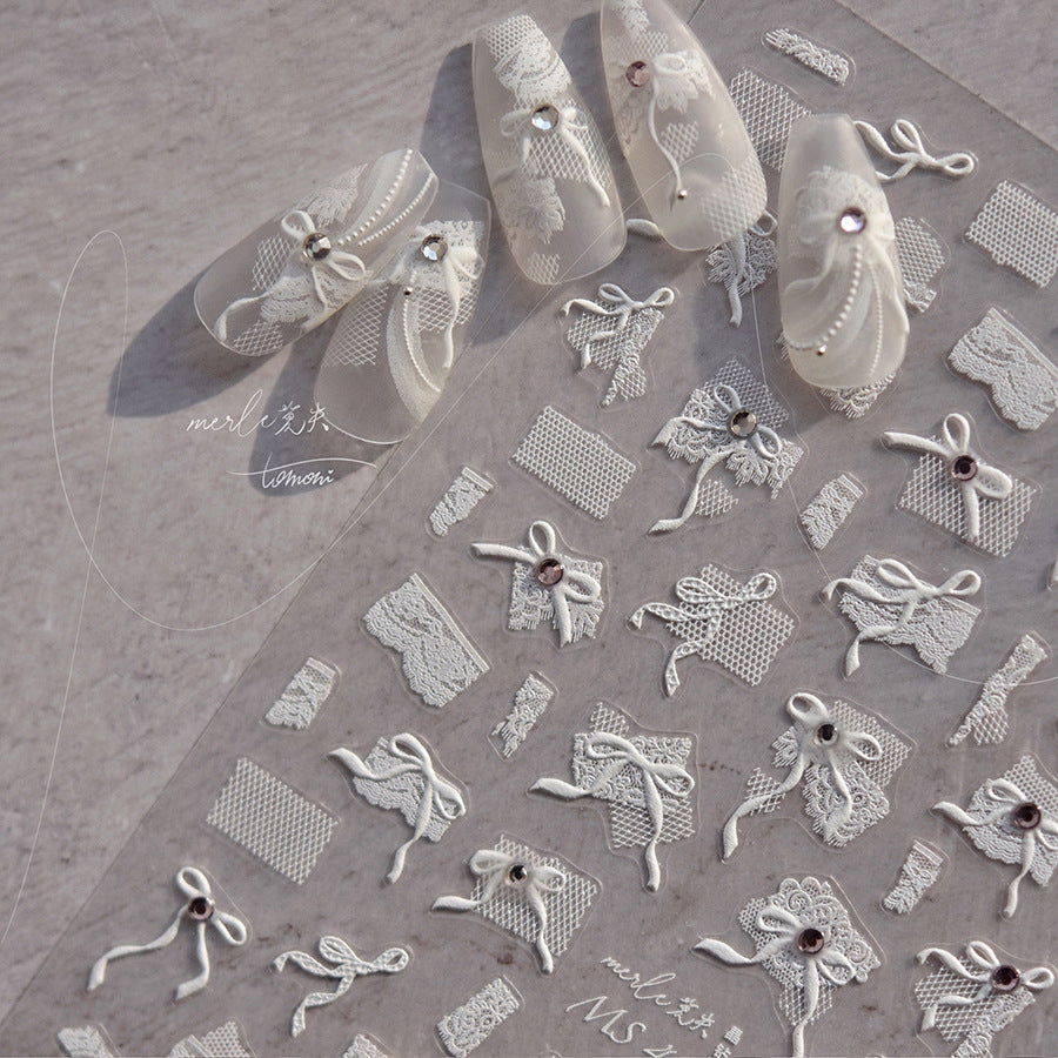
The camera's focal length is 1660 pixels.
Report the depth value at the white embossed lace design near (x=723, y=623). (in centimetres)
roughly 14.7 cm

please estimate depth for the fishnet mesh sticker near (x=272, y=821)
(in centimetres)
roughly 14.6 cm

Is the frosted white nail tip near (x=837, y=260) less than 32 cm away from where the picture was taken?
yep

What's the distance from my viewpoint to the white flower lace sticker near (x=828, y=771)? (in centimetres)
roughly 14.5 cm

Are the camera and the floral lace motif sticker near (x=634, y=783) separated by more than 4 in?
yep

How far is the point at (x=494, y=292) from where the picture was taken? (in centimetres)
roughly 14.9 cm

